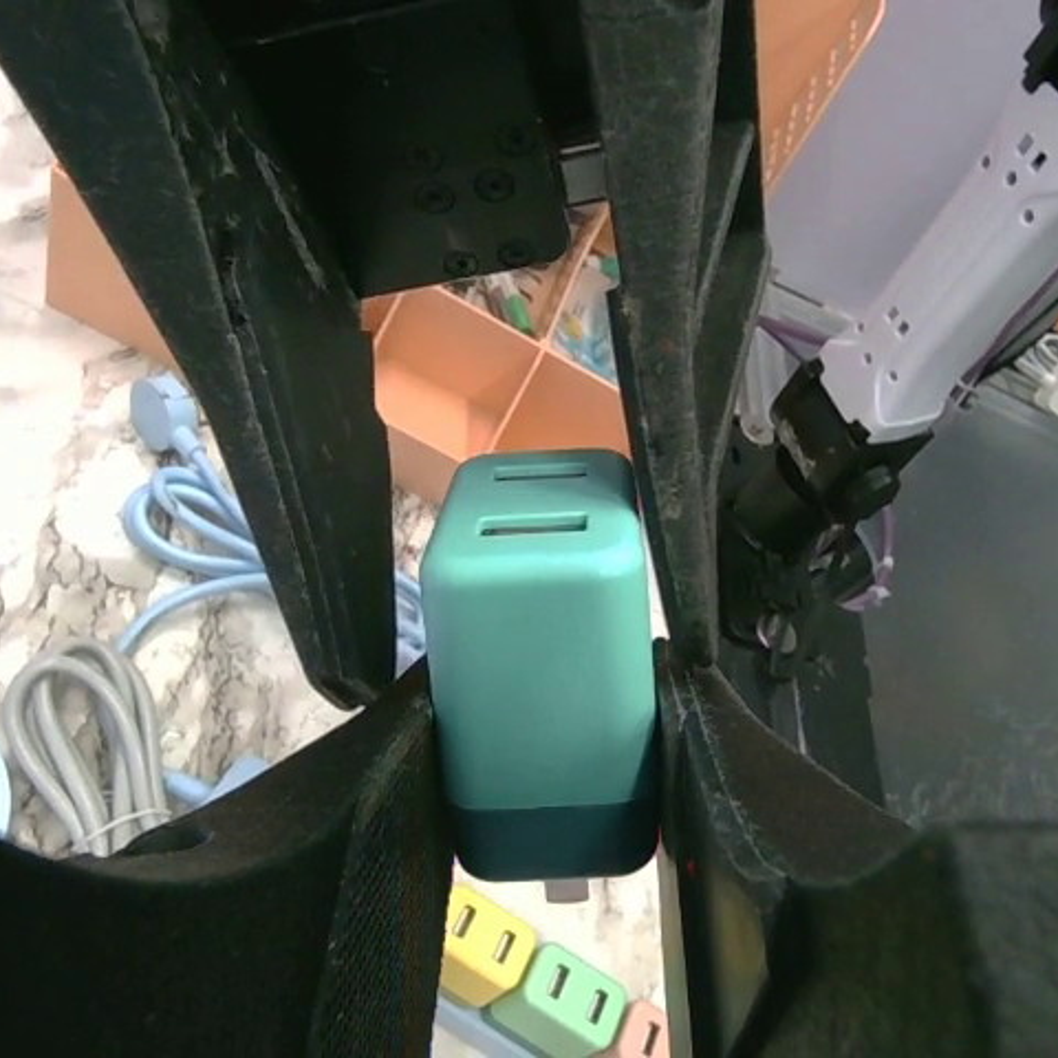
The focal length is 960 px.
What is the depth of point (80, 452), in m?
0.46
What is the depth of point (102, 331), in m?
0.51
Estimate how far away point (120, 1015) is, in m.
0.05
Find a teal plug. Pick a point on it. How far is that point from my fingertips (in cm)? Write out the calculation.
Where the fingertips would meet: pixel (561, 660), depth ≈ 14.9 cm
Teal plug: pixel (538, 578), depth ≈ 10.4 cm
Ahead = object depth − fingertip depth = 10.4 − 14.9 = -4.5 cm
Right of the fingertips ≈ 0.0 cm
Down from the fingertips ≈ -1.4 cm
Distance = √(ahead² + right² + down²) = √((-4.5)² + 0.0² + (-1.4)²) = 4.7 cm
